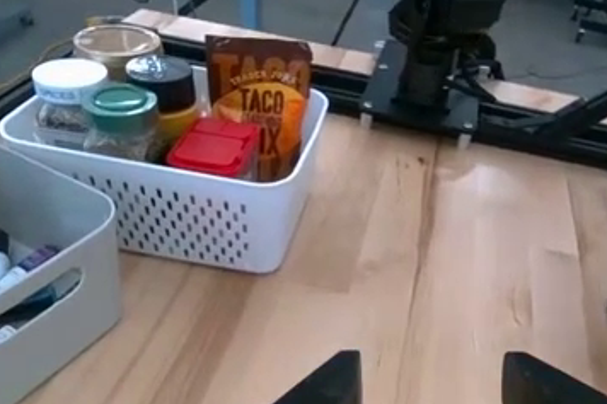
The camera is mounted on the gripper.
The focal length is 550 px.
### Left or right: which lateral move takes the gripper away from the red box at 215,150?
Right

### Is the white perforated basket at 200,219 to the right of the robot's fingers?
No

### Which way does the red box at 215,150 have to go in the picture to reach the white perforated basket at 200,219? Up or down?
Down

